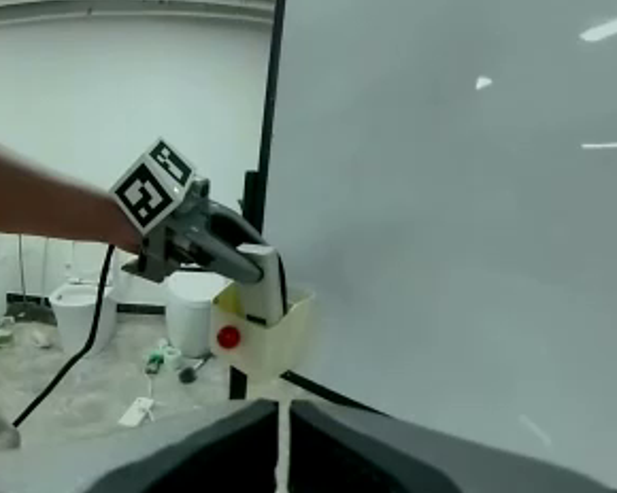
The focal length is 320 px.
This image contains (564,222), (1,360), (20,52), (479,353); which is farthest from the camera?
(20,52)

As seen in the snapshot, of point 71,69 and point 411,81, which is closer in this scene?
point 411,81

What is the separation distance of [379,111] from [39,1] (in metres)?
2.90

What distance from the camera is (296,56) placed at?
0.45 m

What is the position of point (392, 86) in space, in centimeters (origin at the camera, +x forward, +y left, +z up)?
(38.1, -11.0, 20.4)

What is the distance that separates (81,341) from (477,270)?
2.21m

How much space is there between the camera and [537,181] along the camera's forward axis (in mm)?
305

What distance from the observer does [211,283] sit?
2.12 metres

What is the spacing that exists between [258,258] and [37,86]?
115.24 inches

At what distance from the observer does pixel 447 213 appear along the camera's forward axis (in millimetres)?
361

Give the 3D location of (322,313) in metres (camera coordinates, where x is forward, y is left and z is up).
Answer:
(0.463, -0.021, -0.098)

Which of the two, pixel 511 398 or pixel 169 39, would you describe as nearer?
pixel 511 398

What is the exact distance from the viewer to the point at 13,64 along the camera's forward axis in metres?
1.80

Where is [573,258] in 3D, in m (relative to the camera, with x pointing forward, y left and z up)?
(0.289, -0.278, -0.013)

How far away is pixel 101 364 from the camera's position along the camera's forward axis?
5.556ft

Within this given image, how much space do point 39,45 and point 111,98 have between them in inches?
33.58

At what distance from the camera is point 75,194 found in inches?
12.78

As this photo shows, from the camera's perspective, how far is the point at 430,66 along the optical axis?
35.3 cm

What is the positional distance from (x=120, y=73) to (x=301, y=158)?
2.53 m

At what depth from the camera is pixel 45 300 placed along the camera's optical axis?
7.005 feet

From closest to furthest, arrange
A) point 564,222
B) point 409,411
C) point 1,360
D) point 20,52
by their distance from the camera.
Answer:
point 564,222 → point 409,411 → point 1,360 → point 20,52

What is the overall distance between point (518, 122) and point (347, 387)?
15.90 inches

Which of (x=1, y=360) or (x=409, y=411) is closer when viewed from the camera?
(x=409, y=411)
